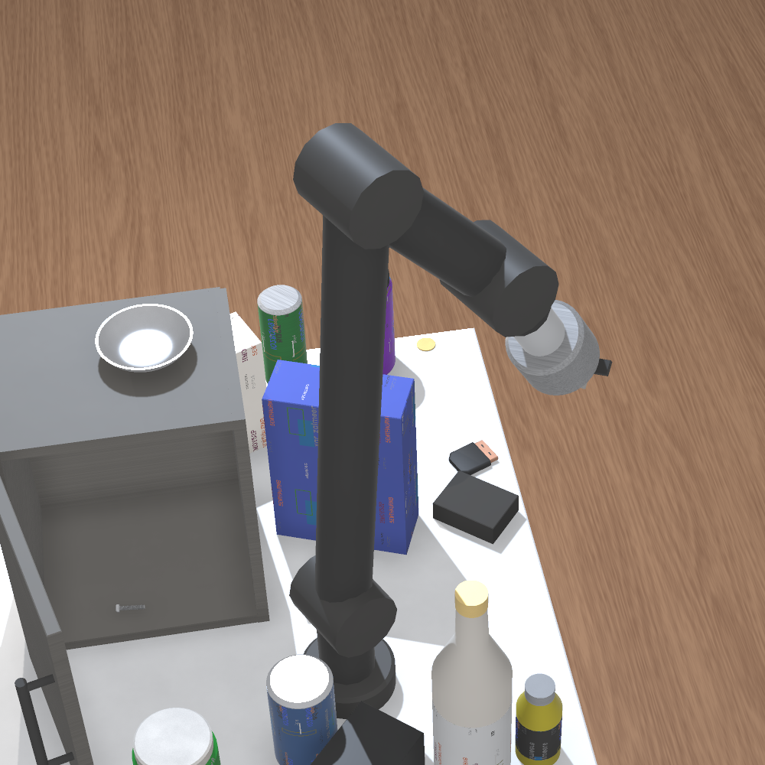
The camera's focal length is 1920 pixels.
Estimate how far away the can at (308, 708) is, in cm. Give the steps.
Physical span ~ 6.5 cm
Edges: (269, 712), (335, 706)
Span in the image = sqrt((335 - 269)**2 + (712 - 706)**2) = 66 px
Depth = focal length * physical span / span in the image = 1920 * 6.5 / 66 = 189.1 cm
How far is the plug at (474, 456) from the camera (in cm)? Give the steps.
Physical span ~ 4.9 cm
Edges: (454, 467), (490, 449)
Span in the image = sqrt((490 - 454)**2 + (467 - 449)**2) = 40 px
Depth = focal length * physical span / span in the image = 1920 * 4.9 / 40 = 235.2 cm
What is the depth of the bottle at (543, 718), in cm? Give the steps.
Physical span ~ 4.5 cm
Edges: (515, 718), (561, 719)
Span in the image = sqrt((561 - 515)**2 + (719 - 718)**2) = 46 px
Depth = focal length * physical span / span in the image = 1920 * 4.5 / 46 = 187.8 cm
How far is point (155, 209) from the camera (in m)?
3.729
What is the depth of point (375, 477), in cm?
180.4
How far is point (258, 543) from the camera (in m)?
2.002
